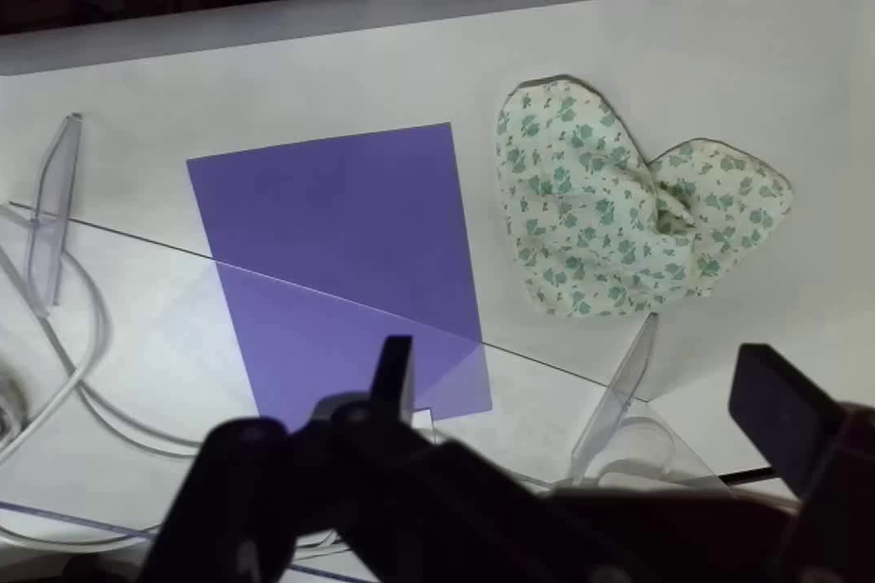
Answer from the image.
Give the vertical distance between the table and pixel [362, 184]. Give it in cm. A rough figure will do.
About 0 cm

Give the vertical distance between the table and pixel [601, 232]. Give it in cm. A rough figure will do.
About 2 cm

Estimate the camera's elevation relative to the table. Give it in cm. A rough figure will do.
About 61 cm

